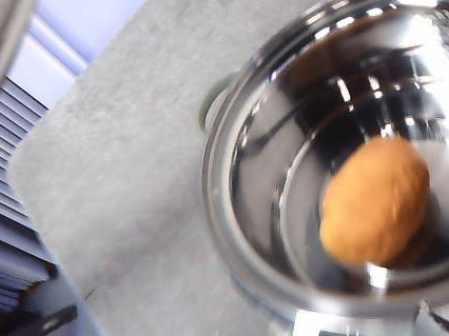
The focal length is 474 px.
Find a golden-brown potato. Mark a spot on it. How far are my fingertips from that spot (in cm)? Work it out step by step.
Where the fingertips would meet: pixel (248, 318), depth ≈ 13.4 cm
Golden-brown potato: pixel (375, 199), depth ≈ 29.7 cm
Forward = object depth − fingertip depth = 29.7 − 13.4 = 16.3 cm
Right of the fingertips ≈ 7.9 cm
Down from the fingertips ≈ -4.3 cm
Straight-line distance = √(forward² + right² + down²) = √(16.3² + 7.9² + (-4.3)²) = 18.6 cm
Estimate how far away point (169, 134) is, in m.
0.567
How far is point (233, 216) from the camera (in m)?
0.320
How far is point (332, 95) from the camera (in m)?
0.368
